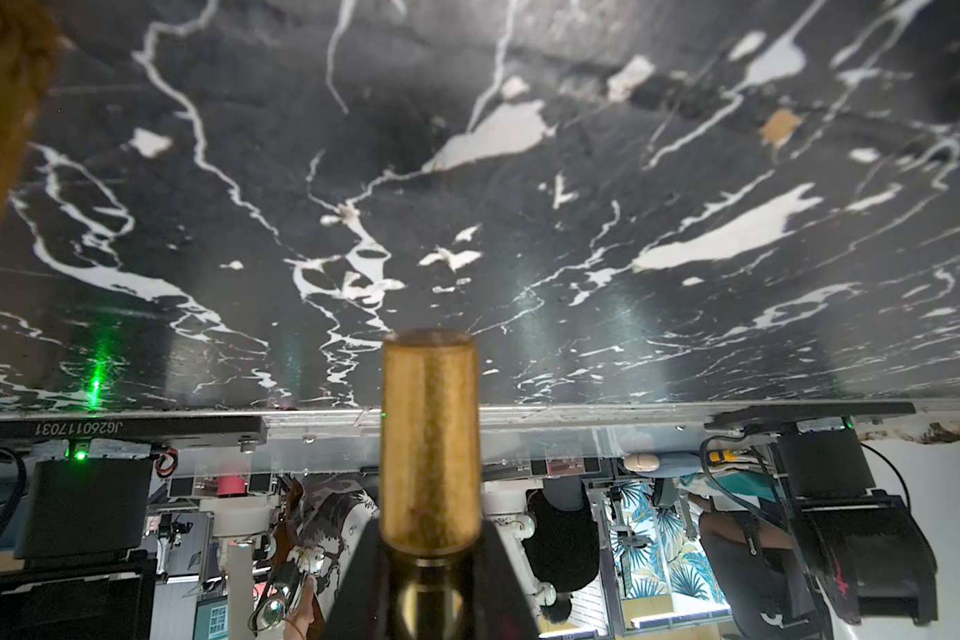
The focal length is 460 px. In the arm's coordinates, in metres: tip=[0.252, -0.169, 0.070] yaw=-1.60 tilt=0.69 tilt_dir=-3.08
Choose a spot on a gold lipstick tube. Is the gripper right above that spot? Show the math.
Gold lipstick tube: pixel (429, 447)
Going straight down, the gripper lands at: (422, 268)
Offset right in the picture ≈ -0.001 m
Offset up in the picture ≈ 0.029 m (measured parallel to the ground, though from here the point appears below the landing spot)
Picture right, in the arm's axes = (cos(yaw), sin(yaw)) = (cos(-1.60), sin(-1.60)) = (-0.029, -1.000)
Picture up, in the arm's axes = (-sin(yaw), cos(yaw)) = (1.000, -0.029)
Move = offset right × picture right + offset up × picture up = -0.001 × (-0.029, -1.000) + 0.029 × (1.000, -0.029) = (0.029, 0.000) m
Goal = tip + move = (0.252, -0.169) + (0.029, 0.000) = (0.281, -0.169) m
Distance to move = √(0.029² + 0.000²) = 0.029 m
Lined up (within 0.02 m)? 0.029 ≥ 0.02, so no
